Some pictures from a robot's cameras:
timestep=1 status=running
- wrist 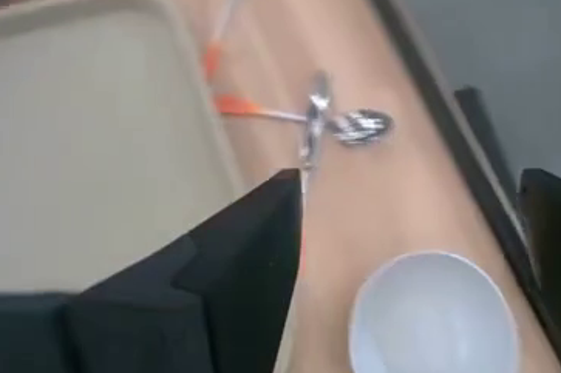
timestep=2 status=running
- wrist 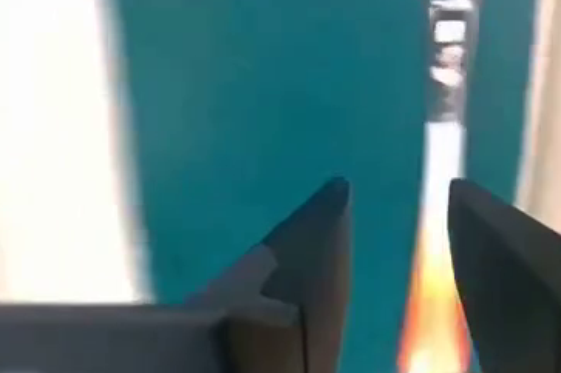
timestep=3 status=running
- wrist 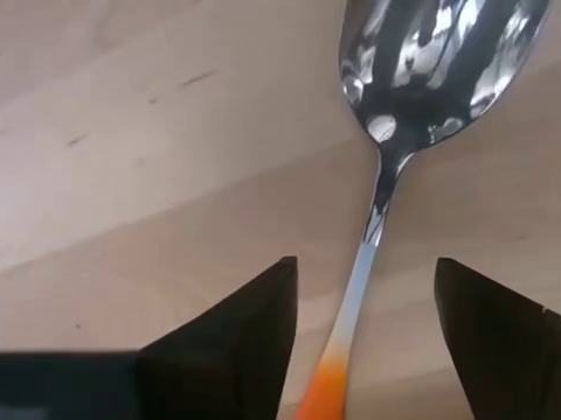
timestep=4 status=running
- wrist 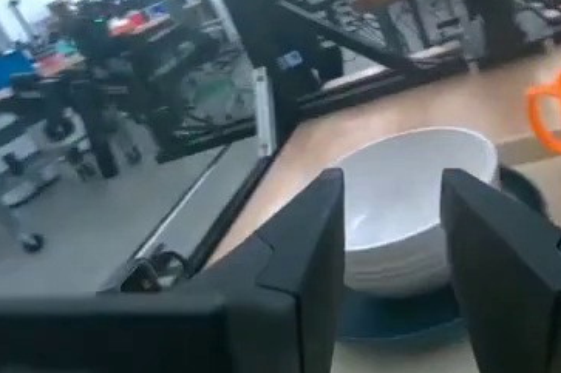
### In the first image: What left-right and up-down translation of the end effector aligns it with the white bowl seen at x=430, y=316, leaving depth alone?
Translate 63 mm right and 305 mm down.

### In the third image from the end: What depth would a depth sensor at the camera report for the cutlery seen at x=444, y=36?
The camera is 150 mm from the cutlery seen at x=444, y=36.

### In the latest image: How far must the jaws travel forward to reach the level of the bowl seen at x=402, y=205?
About 253 mm, forward only.

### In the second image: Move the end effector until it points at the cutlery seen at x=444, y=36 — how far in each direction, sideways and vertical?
Jog 16 mm right and 25 mm up.

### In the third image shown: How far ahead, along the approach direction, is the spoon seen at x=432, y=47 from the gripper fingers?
Close to 7 mm.

